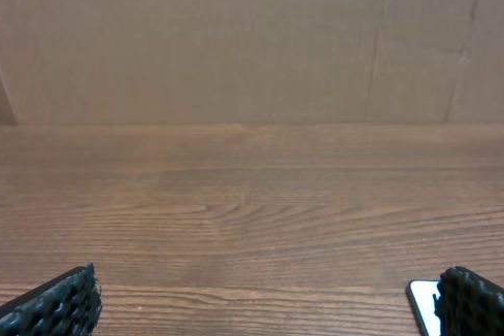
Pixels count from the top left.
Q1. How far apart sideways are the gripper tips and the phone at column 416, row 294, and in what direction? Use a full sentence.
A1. The lateral shift required before the jaws line up with the phone at column 416, row 294 is 5.2 inches right.

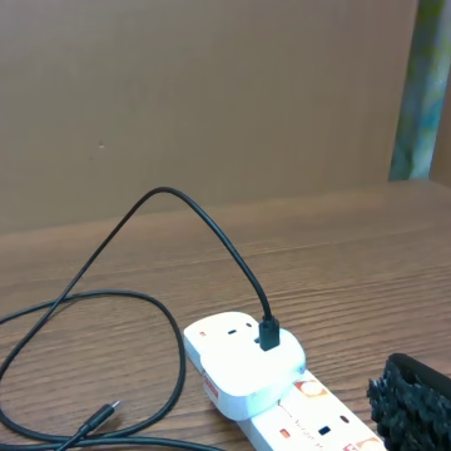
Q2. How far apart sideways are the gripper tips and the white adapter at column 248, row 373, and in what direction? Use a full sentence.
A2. The lateral shift required before the jaws line up with the white adapter at column 248, row 373 is 1.6 inches right.

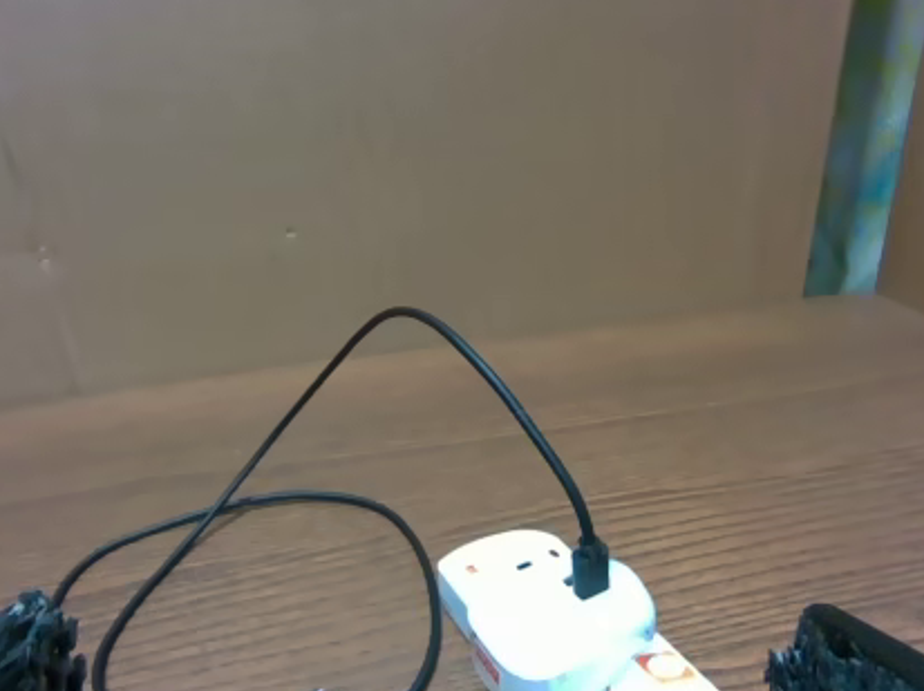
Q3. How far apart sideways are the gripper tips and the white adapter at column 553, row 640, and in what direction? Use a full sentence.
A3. The lateral shift required before the jaws line up with the white adapter at column 553, row 640 is 1.6 inches right.

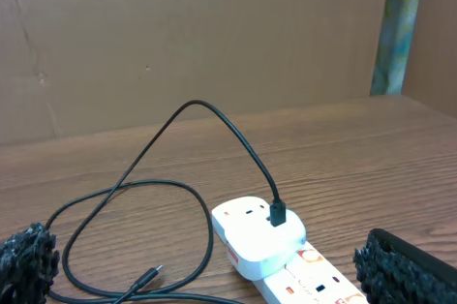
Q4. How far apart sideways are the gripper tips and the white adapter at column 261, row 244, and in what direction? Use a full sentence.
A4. The lateral shift required before the jaws line up with the white adapter at column 261, row 244 is 1.6 inches right.

